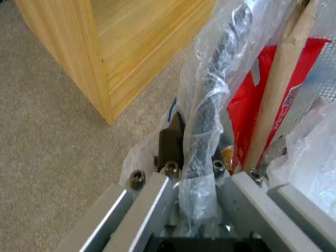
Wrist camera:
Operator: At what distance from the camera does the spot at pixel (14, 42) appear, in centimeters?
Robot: 50.1 cm.
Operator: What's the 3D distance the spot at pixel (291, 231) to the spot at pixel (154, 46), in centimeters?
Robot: 42.8 cm.
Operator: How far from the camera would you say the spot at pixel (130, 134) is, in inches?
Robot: 17.3 in.
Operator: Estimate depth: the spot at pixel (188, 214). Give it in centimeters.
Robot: 9.5 cm.
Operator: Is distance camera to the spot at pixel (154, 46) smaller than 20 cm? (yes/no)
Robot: No.
